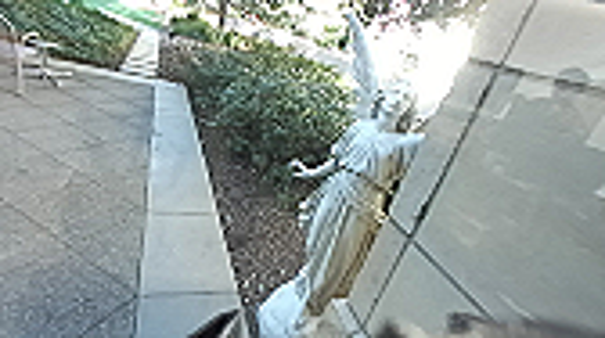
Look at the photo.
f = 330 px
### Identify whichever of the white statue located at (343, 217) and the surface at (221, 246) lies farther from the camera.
The surface at (221, 246).

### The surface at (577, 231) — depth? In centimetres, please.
46.8 centimetres.

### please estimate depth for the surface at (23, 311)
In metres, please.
1.278 metres.

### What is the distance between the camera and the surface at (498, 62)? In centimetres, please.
61.1 centimetres.

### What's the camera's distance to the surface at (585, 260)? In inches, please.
17.9 inches.

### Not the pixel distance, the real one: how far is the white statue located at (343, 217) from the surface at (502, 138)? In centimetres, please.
69.3 centimetres.

